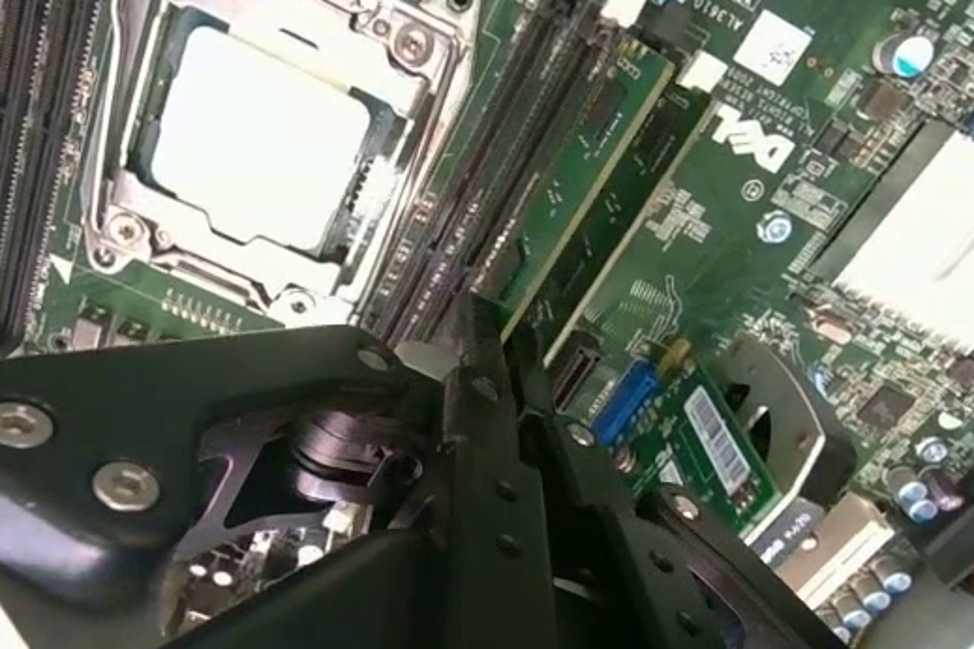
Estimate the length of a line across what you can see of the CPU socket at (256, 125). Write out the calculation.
Real size ≈ 7.7 cm
Edge pixels: (104, 95), (431, 160)
Size in pixels = √((431 − 104)² + (160 − 95)²) = 333 px
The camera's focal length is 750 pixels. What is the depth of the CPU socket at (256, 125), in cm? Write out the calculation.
Distance from the camera = focal length × real size / size in pixels = 750 × 7.7 / 333 = 17.3 cm
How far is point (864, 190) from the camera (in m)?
0.18
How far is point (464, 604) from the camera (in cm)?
7.3
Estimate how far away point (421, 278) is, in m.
0.19
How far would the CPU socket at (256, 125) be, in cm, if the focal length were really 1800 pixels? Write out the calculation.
Distance from the camera = focal length × real size / size in pixels = 1800 × 7.7 / 333 = 41.6 cm
